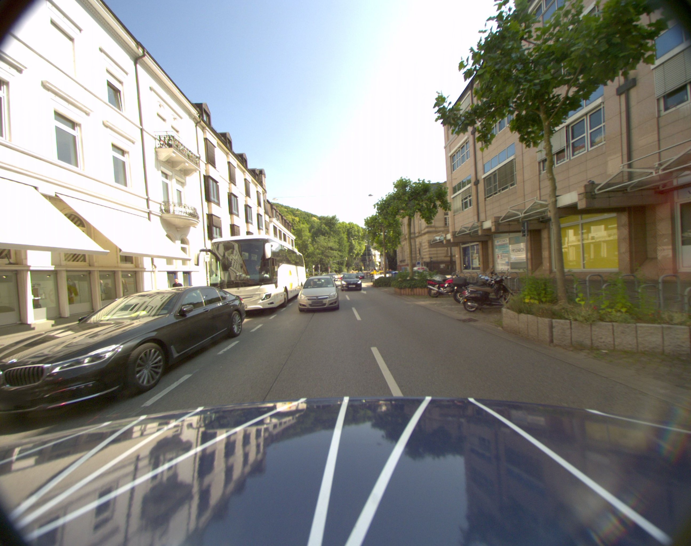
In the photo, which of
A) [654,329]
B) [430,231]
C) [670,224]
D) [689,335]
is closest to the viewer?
[689,335]

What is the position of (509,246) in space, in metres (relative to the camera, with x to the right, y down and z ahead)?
(12.37, -2.23, 18.40)

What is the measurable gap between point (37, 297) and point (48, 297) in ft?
0.93

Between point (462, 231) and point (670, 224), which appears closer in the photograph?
point (670, 224)

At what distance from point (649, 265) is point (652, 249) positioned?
0.74 meters

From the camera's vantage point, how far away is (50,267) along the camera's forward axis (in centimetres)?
904

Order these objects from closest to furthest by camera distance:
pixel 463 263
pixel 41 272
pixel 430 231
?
pixel 41 272, pixel 463 263, pixel 430 231

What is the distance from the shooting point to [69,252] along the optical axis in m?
7.50

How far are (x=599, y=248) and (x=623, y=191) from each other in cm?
474

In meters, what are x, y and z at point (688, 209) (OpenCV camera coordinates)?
(12.61, -2.42, 8.96)

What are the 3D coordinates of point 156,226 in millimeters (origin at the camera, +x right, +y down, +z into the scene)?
(-11330, -2953, 14463)

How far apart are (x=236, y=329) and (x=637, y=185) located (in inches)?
578

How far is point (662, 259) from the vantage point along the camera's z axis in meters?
9.64

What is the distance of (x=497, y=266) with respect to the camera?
20.1 m

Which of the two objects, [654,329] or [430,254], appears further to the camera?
[430,254]

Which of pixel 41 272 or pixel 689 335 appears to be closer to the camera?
pixel 689 335

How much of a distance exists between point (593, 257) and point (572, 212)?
439cm

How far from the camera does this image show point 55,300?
9280 millimetres

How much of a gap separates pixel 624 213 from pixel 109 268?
23.6m

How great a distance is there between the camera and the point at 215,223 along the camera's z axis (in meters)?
21.1

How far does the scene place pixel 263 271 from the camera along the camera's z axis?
10.6 meters

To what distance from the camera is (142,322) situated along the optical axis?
434 cm

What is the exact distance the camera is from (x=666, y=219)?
372 inches
